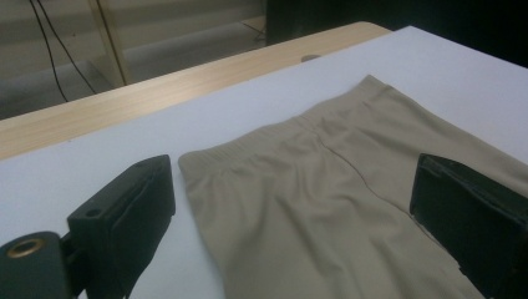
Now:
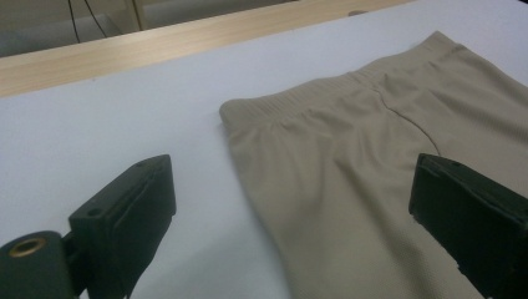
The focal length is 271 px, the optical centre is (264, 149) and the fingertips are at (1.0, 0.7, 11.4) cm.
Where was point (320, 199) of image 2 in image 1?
[261, 232]
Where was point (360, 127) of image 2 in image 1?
[299, 166]
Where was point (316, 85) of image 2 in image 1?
[263, 132]
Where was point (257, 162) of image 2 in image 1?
[209, 204]
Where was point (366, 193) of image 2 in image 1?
[299, 223]
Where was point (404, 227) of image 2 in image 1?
[328, 251]
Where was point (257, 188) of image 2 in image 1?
[208, 227]
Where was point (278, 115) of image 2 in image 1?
[228, 161]
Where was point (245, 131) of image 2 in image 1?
[199, 178]
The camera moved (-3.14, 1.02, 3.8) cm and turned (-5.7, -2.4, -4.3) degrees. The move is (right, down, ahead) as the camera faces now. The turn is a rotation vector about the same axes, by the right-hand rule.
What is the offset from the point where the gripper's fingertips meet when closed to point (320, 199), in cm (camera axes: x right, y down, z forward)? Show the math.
In image 1: (261, 232)
Lens distortion: small
With the camera's turn undone = (261, 232) rotated by (5.7, 2.4, 4.3) degrees = (267, 203)
Shift in x = 267 - 320 = -53 px
Pixels from centre = 267 - 264 = 3 px
Depth = (focal length * move right - pixels from centre * move ahead) / shift = (271 * (-3.14) - 3 * 3.8) / (-53) = (-850.94 - 11.4) / (-53) = -862.34 / (-53) = 16.3 cm
Right of the camera = (x - centre x) * depth / focal length = (320 - 264) * 16.3 / 271 = 3.4 cm
Down from the camera = (y - centre y) * depth / focal length = (199 - 149) * 16.3 / 271 = 3.0 cm
Offset = (right, down, depth) - fingertips = (3.4, 3.0, 16.3) - (1.0, 0.7, 11.4) = (2.4, 2.3, 4.9) cm
Would closing now pinch that exact spot? no
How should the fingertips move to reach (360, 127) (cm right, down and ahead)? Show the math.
In image 1: (299, 166)
Lens distortion: small
With the camera's turn undone = (299, 166) rotated by (5.7, 2.4, 4.3) degrees = (310, 142)
Shift in x = 310 - 360 = -50 px
Pixels from centre = 310 - 264 = 46 px
Depth = (focal length * move right - pixels from centre * move ahead) / shift = (271 * (-3.14) - 46 * 3.8) / (-50) = (-850.94 - 174.8) / (-50) = -1025.74 / (-50) = 20.5 cm
Right of the camera = (x - centre x) * depth / focal length = (360 - 264) * 20.5 / 271 = 7.3 cm
Down from the camera = (y - centre y) * depth / focal length = (127 - 149) * 20.5 / 271 = -1.7 cm
Offset = (right, down, depth) - fingertips = (7.3, -1.7, 20.5) - (1.0, 0.7, 11.4) = (6.3, -2.4, 9.1) cm
Would closing now pinch that exact spot? no
